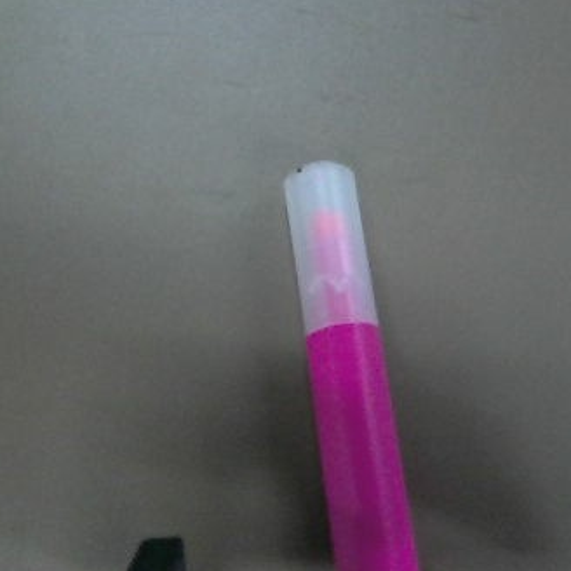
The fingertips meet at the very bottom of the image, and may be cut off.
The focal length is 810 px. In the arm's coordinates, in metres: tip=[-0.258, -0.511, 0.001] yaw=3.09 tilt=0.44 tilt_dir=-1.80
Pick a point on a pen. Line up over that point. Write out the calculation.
Pen: pixel (356, 420)
Going straight down, the gripper lands at: (397, 563)
Gap right in the picture ≈ -0.008 m
Gap up in the picture ≈ 0.027 m
Picture right, in the arm's axes = (cos(yaw), sin(yaw)) = (cos(3.09), sin(3.09)) = (-0.999, 0.052)
Picture up, in the arm's axes = (-sin(yaw), cos(yaw)) = (-0.052, -0.999)
Move = gap right × picture right + gap up × picture up = -0.008 × (-0.999, 0.052) + 0.027 × (-0.052, -0.999) = (0.007, -0.027) m
New position = tip + move = (-0.258, -0.511) + (0.007, -0.027) = (-0.251, -0.538) m
Length of the move = √(0.007² + (-0.027)²) = 0.028 m
Lined up already (within 0.02 m)? 0.028 ≥ 0.02, so no
